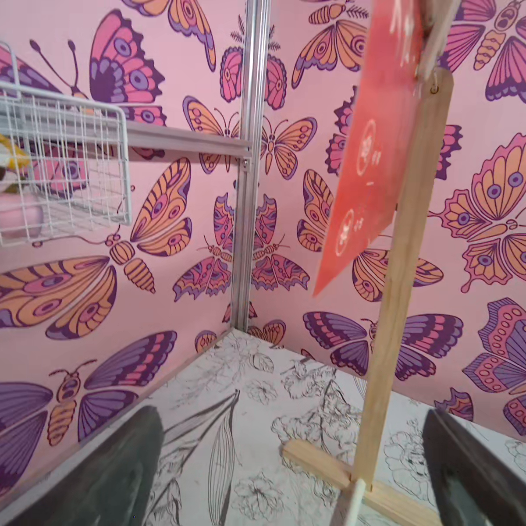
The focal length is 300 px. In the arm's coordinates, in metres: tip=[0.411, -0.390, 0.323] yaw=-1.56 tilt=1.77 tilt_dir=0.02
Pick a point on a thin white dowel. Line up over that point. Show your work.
Thin white dowel: pixel (358, 492)
Where the gripper would land: below the image
Error right in the image ≈ 0.104 m
Error up in the image ≈ 0.207 m
Image right, in the arm's axes = (cos(yaw), sin(yaw)) = (cos(-1.56), sin(-1.56)) = (0.011, -1.000)
Image up, in the arm's axes = (-sin(yaw), cos(yaw)) = (1.000, 0.011)
Move = error right × image right + error up × image up = 0.104 × (0.011, -1.000) + 0.207 × (1.000, 0.011) = (0.208, -0.102) m
Goal = tip + move = (0.411, -0.390) + (0.208, -0.102) = (0.619, -0.492) m
Length of the move = √(0.208² + (-0.102)²) = 0.232 m
Lined up already (within 0.02 m)? 0.232 ≥ 0.02, so no
